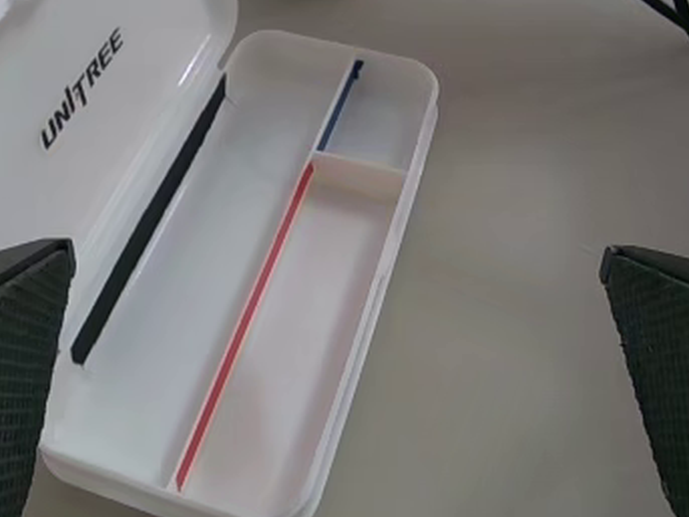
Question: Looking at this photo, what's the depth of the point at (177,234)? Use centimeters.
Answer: about 27.4 centimetres

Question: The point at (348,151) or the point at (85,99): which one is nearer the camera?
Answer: the point at (85,99)

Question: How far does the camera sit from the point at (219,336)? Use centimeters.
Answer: about 25.2 centimetres

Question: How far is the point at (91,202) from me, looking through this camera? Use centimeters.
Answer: about 26.0 centimetres

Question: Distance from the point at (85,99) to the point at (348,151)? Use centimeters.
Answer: about 10.0 centimetres

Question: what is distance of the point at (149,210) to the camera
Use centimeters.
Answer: about 27.7 centimetres

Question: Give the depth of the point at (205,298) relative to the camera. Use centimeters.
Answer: about 25.9 centimetres

